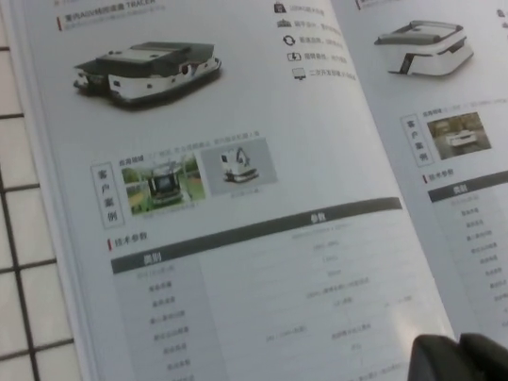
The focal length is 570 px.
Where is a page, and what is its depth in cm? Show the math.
Location: (253, 296)
Edge pixels: (58, 248), (392, 174)
Apparent size = √((392 - 58)² + (248 - 174)²) = 342 px
Actual size ≈ 21.6 cm
Distance = focal length · actual size / apparent size = 570 · 21.6 / 342 = 36.0 cm
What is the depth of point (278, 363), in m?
0.32
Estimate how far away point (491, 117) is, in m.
0.42
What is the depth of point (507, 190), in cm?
39.8
